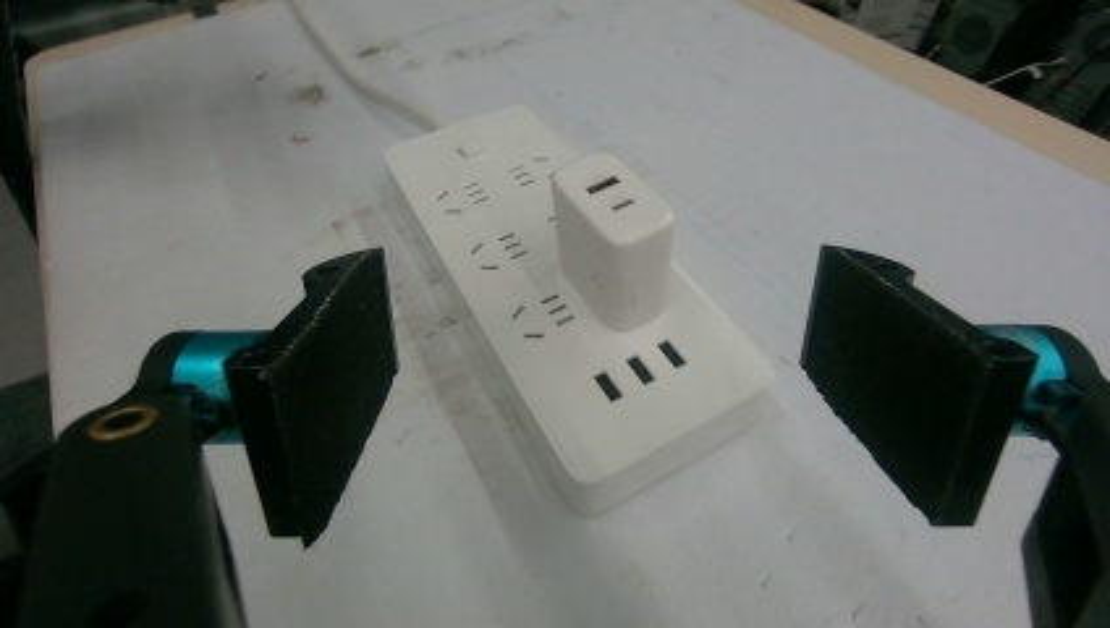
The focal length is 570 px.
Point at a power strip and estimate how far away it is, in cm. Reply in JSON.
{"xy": [634, 393], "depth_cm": 20.3}
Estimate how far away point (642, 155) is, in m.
0.339
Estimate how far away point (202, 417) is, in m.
0.078
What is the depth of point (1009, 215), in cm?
29.4
